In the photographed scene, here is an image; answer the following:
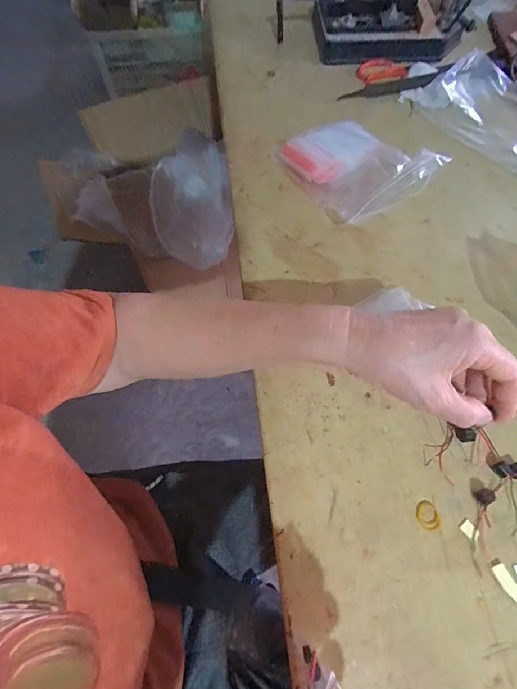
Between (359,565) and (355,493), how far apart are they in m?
0.05

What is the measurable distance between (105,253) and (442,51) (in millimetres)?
773

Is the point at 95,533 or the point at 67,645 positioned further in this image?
the point at 95,533

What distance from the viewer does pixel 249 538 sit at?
471 mm

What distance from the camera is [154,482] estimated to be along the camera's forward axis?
0.46 m

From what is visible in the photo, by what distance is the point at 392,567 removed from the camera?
0.27 metres

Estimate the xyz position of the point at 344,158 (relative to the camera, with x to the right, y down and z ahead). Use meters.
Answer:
(0.114, -0.246, 0.474)

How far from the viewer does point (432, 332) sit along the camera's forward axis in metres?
0.23

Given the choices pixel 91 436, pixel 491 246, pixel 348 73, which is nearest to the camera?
pixel 491 246

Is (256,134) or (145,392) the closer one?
(256,134)

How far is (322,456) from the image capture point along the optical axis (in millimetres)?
315

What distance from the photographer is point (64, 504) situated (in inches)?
10.28

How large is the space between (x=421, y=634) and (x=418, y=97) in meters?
0.68

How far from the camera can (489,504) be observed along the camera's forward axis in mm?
294

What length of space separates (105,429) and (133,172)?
73.4 centimetres

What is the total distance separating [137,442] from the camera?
3.487ft

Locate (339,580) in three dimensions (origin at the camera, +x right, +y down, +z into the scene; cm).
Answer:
(6.2, 17.9, 27.1)

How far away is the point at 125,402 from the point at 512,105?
1142 millimetres

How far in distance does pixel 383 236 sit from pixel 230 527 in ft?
1.36

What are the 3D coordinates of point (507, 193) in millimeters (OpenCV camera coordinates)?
(323, -196, 462)

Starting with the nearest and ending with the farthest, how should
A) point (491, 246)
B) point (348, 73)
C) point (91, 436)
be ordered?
point (491, 246)
point (348, 73)
point (91, 436)

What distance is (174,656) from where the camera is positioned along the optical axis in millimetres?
350

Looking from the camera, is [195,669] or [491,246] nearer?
[195,669]
